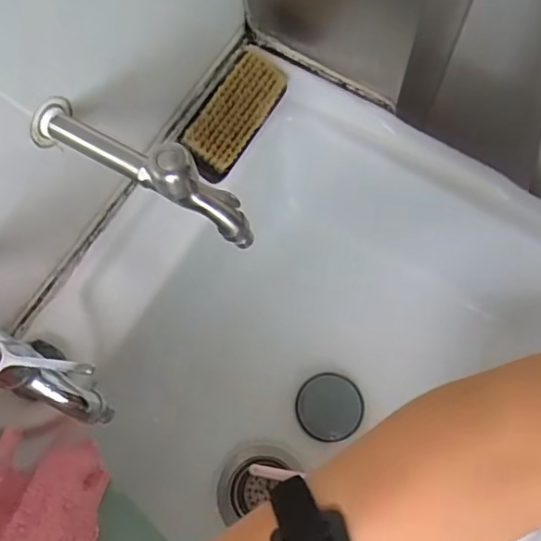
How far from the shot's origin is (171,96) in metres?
0.753

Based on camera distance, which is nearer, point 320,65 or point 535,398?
point 535,398

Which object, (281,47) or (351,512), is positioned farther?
(281,47)

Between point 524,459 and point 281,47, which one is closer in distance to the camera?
point 524,459

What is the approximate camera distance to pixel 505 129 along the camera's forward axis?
2.295 feet

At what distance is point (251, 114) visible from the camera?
0.567 m

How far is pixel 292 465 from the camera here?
0.683 meters

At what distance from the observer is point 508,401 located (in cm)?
26.0

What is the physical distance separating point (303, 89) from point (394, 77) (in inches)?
3.97

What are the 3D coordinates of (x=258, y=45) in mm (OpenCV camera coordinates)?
(-14, -252, 622)

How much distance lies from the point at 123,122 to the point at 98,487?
13.26 inches

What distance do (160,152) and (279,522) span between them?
22.2cm

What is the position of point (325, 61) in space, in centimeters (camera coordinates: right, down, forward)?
(6.0, -22.7, 60.2)

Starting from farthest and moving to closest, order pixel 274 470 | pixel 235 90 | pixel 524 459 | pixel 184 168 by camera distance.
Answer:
pixel 274 470
pixel 235 90
pixel 184 168
pixel 524 459

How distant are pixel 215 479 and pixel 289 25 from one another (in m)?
0.527

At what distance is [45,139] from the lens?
41.1cm

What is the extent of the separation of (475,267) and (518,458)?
456 millimetres

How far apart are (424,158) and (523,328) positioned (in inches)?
10.52

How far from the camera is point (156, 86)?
74.4 centimetres

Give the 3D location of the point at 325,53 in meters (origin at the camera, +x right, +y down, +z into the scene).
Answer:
(0.060, -0.238, 0.607)

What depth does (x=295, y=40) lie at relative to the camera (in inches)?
23.78

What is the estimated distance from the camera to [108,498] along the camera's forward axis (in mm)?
480

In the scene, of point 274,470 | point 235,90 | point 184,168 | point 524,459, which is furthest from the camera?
point 274,470
